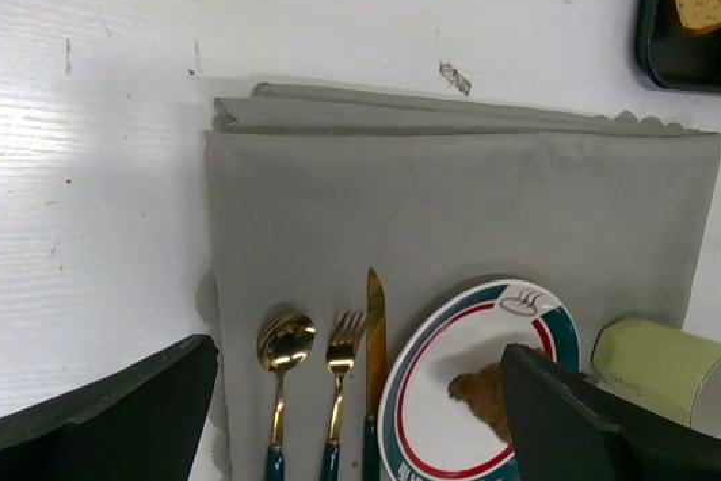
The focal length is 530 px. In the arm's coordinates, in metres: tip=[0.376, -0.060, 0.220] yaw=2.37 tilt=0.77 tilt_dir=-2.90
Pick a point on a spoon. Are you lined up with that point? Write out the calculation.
Spoon: at (285, 343)
Spot straight below the gripper: (219, 247)
Offset right in the image ≈ 0.037 m
Offset up in the image ≈ -0.066 m
Image right, in the arm's axes = (cos(yaw), sin(yaw)) = (cos(2.37), sin(2.37)) = (-0.717, 0.697)
Image up, in the arm's axes = (-sin(yaw), cos(yaw)) = (-0.697, -0.717)
Move = offset right · image right + offset up · image up = 0.037 · (-0.717, 0.697) + (-0.066) · (-0.697, -0.717) = (0.019, 0.073) m
New position = tip + move = (0.376, -0.060) + (0.019, 0.073) = (0.395, 0.013) m
Distance to move = √(0.019² + 0.073²) = 0.075 m
Lined up (within 0.02 m)? 0.075 ≥ 0.02, so no
